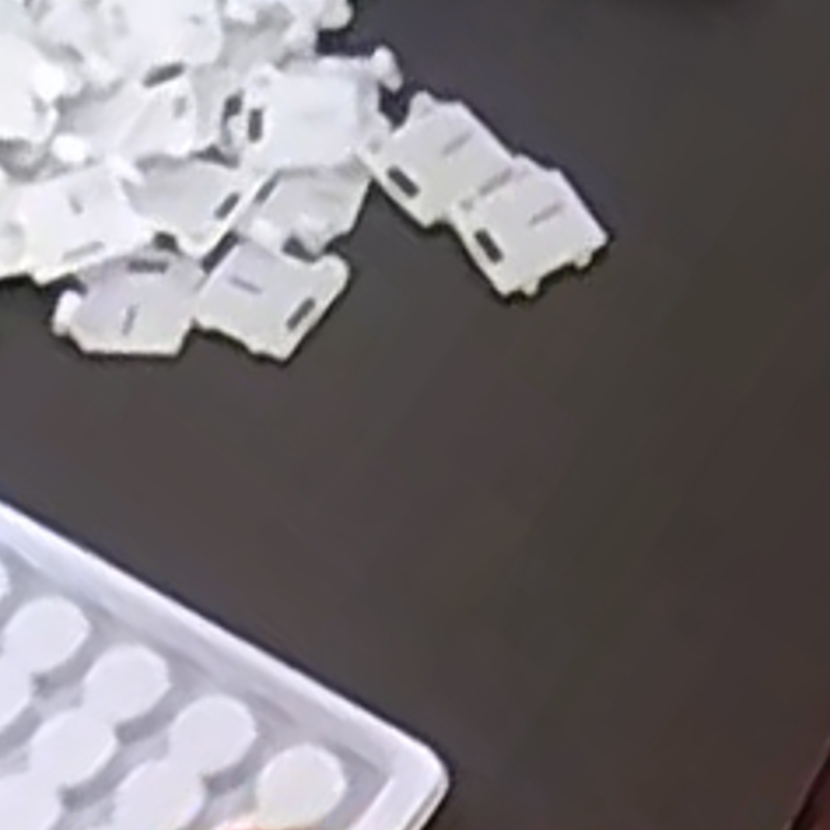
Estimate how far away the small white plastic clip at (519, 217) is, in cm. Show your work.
Edges: (508, 156), (591, 266)
Real size ≈ 2.3 cm
Apparent size = sqrt((591 - 508)^2 + (266 - 156)^2) = 138 px
Focal length ≈ 2170 px
Depth = focal length * real size / apparent size = 2170 * 2.3 / 138 = 36.2 cm
